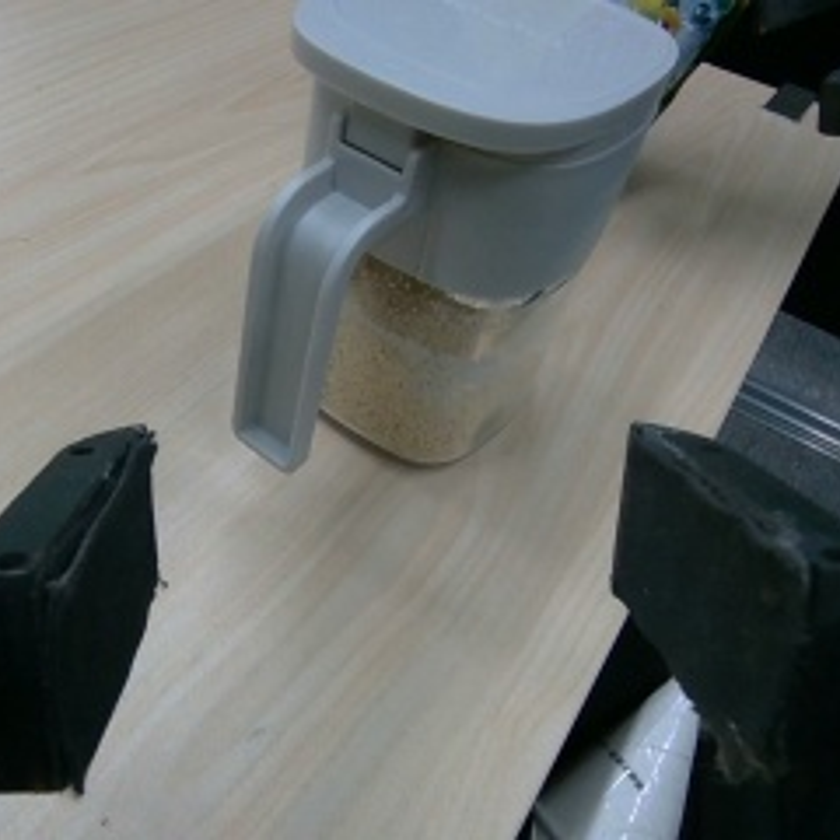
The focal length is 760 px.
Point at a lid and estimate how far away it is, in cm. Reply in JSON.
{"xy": [516, 78], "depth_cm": 15.3}
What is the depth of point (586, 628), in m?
0.201
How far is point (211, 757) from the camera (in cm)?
16.9
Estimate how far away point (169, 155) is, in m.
0.330
